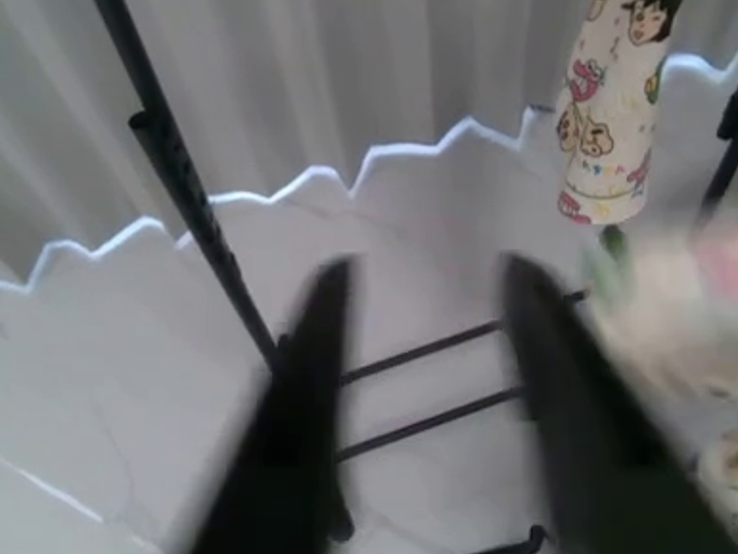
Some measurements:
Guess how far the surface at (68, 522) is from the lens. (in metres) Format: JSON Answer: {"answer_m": 1.119}
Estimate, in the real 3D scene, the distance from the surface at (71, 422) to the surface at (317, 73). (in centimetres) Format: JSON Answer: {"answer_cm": 87.0}
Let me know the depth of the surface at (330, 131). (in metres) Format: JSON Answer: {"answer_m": 1.437}
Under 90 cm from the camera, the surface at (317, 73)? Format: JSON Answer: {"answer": false}
